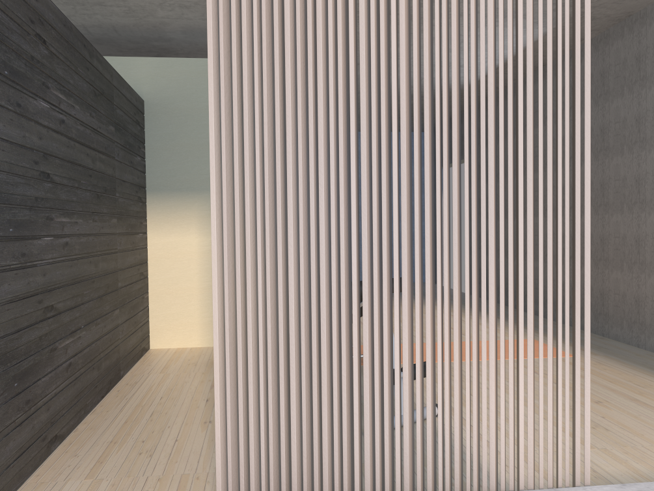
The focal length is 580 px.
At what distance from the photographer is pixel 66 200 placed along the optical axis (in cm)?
295

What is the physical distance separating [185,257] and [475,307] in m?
3.76

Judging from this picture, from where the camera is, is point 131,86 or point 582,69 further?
point 582,69

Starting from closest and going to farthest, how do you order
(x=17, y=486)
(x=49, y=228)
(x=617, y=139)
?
(x=17, y=486)
(x=49, y=228)
(x=617, y=139)

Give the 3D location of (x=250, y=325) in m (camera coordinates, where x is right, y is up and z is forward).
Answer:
(-0.21, -0.22, 1.59)

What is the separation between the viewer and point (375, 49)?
1.61 m

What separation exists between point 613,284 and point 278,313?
4385 mm

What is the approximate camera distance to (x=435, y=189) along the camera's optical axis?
1035cm

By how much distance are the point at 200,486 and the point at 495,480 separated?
1220mm

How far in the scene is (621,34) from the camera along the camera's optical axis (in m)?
4.94

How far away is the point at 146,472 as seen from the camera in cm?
246

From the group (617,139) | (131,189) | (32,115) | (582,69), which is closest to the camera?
(32,115)

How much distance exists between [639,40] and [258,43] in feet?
14.1

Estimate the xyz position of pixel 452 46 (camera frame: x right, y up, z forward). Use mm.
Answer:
(357, 565, 1640)

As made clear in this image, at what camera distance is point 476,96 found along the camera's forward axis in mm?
1665

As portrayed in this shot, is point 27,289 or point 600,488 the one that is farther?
point 27,289

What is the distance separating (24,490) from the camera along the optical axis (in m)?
2.31

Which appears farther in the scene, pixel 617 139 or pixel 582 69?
pixel 582 69

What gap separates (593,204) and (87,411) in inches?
181

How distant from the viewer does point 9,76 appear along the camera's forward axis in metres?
2.30

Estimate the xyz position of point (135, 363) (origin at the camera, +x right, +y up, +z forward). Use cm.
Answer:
(-148, -91, 446)

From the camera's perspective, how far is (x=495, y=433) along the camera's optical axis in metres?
1.69

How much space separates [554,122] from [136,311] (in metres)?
4.58
